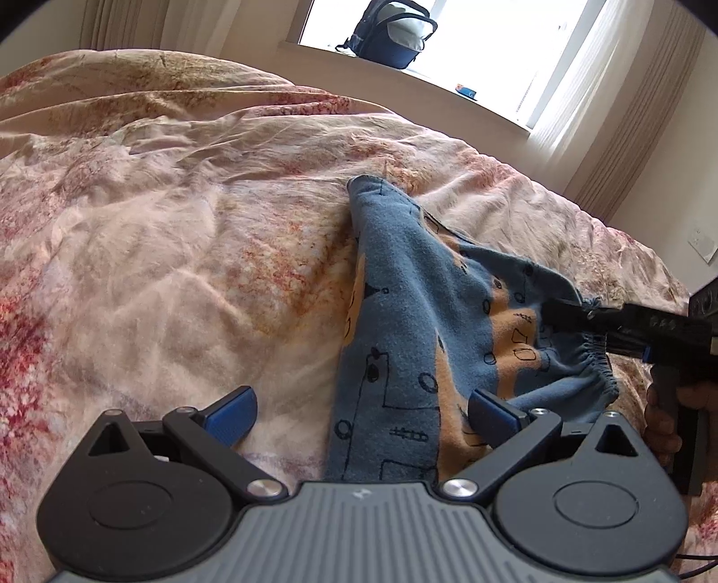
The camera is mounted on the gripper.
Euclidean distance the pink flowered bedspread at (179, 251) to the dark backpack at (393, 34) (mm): 1627
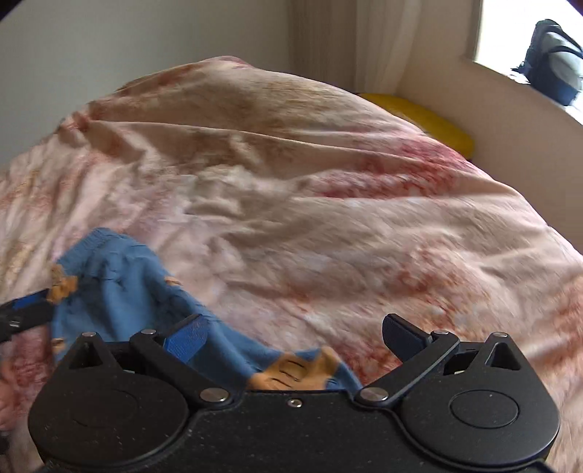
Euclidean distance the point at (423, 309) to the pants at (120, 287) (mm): 244
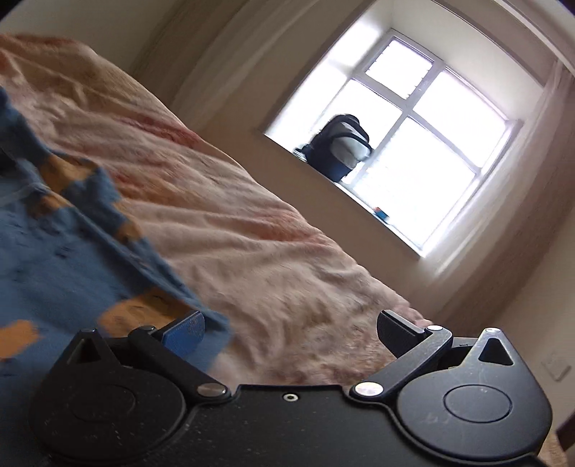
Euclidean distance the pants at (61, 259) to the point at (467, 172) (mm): 2439
